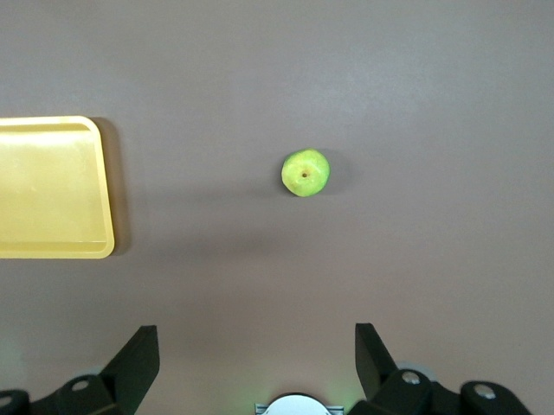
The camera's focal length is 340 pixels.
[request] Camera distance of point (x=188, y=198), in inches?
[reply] Around 24.3 in.
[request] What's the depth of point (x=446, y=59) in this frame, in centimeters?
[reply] Somewhere near 52.7 cm.
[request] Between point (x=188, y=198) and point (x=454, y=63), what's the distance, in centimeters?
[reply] Around 50.3 cm.
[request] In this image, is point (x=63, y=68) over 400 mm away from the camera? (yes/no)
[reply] yes
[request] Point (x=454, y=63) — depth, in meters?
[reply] It's about 0.527 m away.
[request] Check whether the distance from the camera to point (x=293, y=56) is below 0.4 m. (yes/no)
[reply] no
